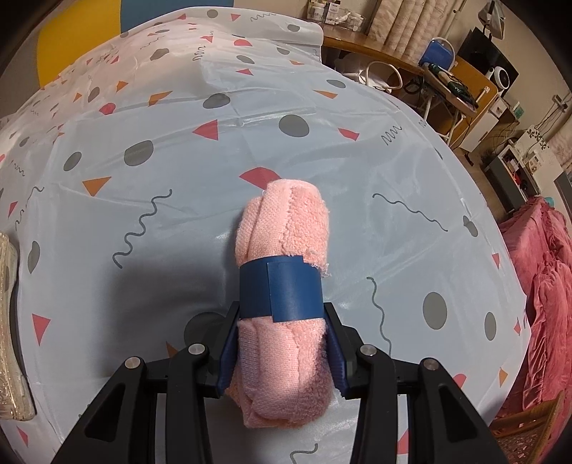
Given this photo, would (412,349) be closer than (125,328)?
No

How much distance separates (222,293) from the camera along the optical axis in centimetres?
12.6

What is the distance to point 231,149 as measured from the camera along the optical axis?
0.556ft

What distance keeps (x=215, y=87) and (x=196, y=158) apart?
0.120 metres

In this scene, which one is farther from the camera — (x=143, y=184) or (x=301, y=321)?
(x=143, y=184)

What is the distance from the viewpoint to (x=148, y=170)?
151mm

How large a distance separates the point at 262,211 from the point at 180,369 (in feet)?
0.270

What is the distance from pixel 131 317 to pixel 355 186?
196mm

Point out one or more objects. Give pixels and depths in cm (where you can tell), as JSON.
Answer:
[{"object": "red blanket", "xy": [543, 286]}, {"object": "blue band", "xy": [281, 289]}, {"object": "patterned tablecloth", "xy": [143, 200], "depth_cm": 14.1}]

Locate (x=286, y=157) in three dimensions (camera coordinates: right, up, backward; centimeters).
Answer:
(0.5, 7.9, -17.5)

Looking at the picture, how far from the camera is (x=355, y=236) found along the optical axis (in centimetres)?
15.5

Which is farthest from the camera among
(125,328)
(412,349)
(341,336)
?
(412,349)

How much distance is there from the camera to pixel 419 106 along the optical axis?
41.34 inches

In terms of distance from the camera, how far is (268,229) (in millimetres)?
105

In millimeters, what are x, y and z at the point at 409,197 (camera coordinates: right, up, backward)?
(124, 50, -182)

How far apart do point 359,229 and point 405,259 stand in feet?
0.151

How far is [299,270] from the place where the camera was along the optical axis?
0.098 meters

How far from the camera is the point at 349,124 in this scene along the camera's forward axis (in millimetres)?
213
